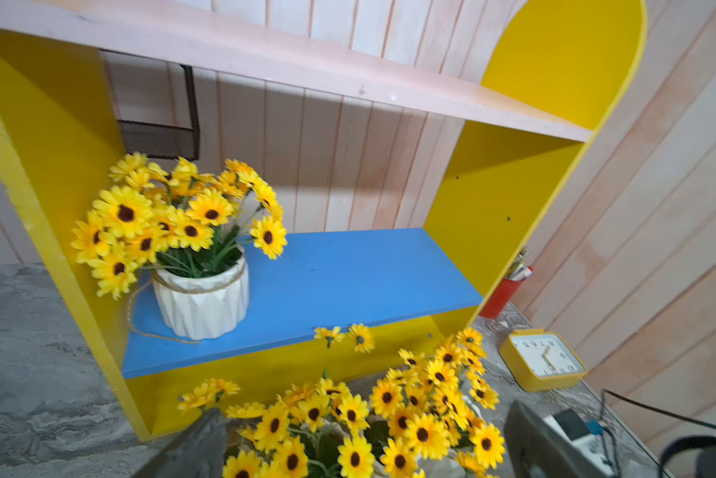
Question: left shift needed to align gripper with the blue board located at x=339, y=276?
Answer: yep

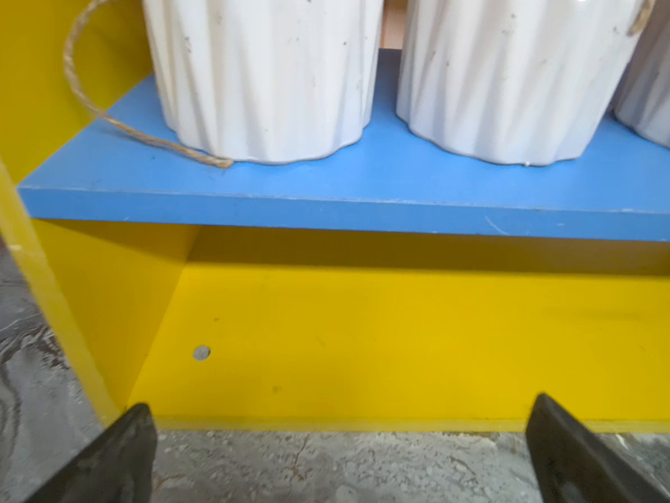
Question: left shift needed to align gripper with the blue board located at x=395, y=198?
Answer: nope

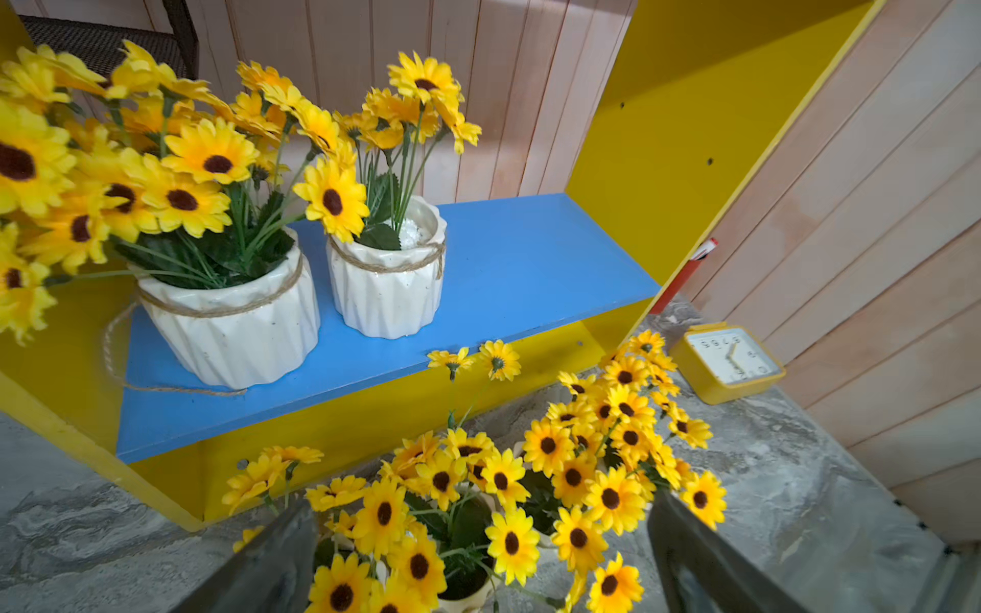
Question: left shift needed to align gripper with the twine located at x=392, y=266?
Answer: yep

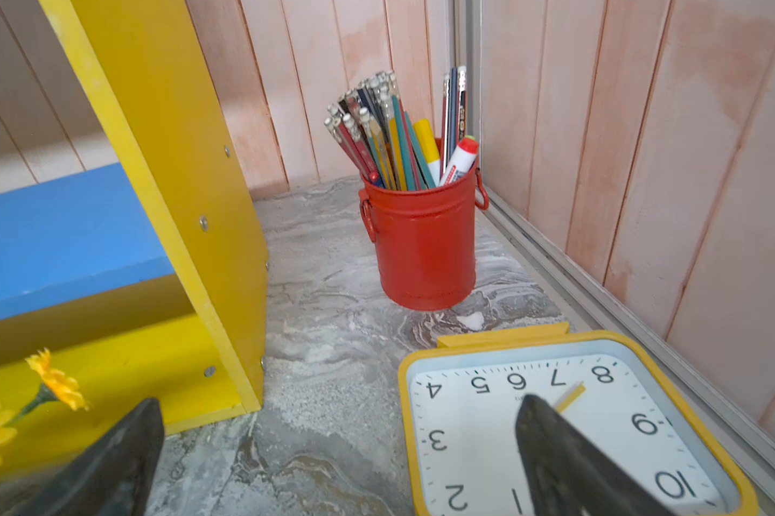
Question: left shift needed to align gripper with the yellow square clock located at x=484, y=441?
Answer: nope

